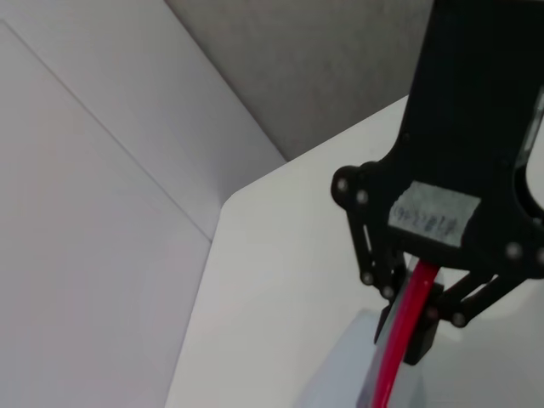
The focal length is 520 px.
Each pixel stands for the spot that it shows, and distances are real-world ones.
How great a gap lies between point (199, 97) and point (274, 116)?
163mm

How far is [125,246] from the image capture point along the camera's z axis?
0.49 m

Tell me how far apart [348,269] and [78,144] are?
10.61 inches

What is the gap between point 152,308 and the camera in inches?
19.27

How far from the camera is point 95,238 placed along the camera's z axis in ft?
1.50

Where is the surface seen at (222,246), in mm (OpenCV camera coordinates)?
(-48, 44, 570)

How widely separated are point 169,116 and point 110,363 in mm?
307

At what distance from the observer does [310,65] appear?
0.78 meters

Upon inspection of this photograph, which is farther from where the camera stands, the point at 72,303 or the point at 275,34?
the point at 275,34

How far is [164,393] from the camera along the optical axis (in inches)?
18.37

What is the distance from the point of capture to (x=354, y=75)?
78.3 centimetres

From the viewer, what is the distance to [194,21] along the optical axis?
745 millimetres

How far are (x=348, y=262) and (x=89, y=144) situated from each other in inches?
10.46

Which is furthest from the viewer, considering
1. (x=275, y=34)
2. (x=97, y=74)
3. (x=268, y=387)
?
(x=275, y=34)

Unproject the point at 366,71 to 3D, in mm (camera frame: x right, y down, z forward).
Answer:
(151, -202, 780)

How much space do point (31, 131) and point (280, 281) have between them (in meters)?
0.24

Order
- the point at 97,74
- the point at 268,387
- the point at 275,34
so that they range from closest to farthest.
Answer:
the point at 268,387, the point at 97,74, the point at 275,34

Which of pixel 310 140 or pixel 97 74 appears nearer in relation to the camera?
pixel 97 74

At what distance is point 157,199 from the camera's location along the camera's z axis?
55.2cm

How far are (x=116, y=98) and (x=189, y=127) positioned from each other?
0.425 ft

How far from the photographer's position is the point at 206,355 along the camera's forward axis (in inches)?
17.31

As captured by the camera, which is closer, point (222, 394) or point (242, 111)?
point (222, 394)

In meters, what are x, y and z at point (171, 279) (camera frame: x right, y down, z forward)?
(-0.096, 0.074, 0.525)
